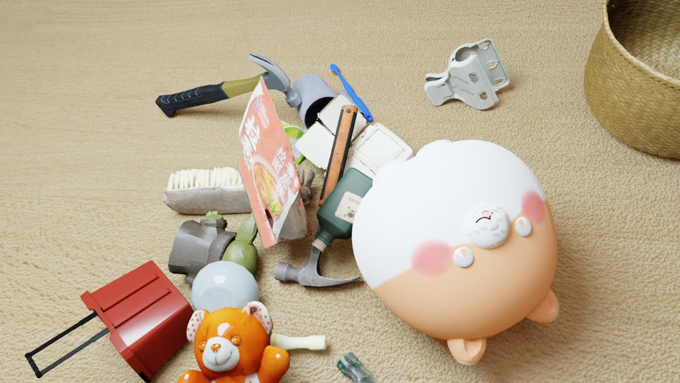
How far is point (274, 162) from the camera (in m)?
0.655
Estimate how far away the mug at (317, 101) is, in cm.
94.8
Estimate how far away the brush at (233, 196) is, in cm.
86.5
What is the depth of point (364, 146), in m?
0.837
